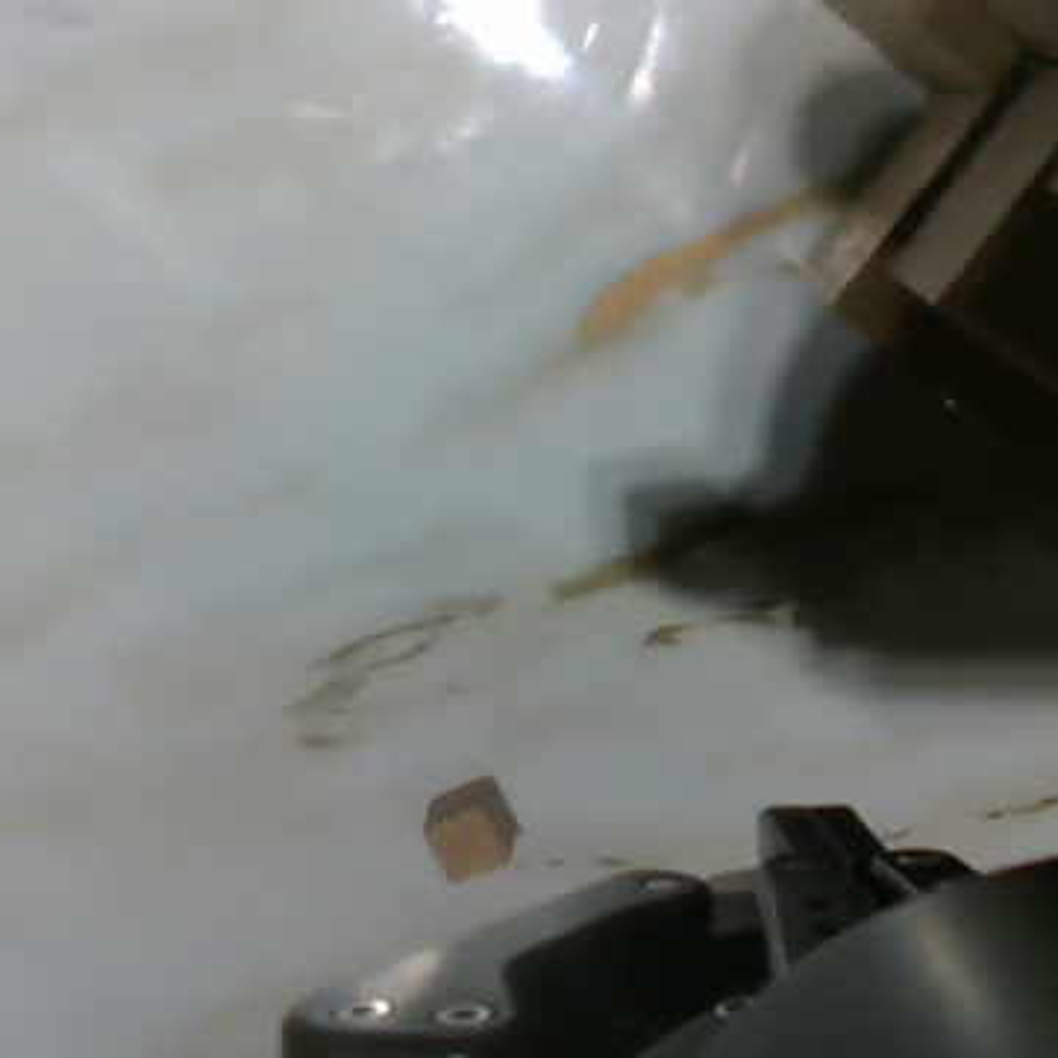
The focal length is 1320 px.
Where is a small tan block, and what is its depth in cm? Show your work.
Position in the image: (468, 827)
Edge pixels: (453, 792), (491, 869)
Apparent size = sqrt((491 - 453)**2 + (869 - 792)**2) = 86 px
Real size ~ 2.4 cm
Distance = focal length * real size / apparent size = 1320 * 2.4 / 86 = 36.8 cm
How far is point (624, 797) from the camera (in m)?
0.396
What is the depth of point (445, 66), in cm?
33.0
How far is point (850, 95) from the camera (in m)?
0.329
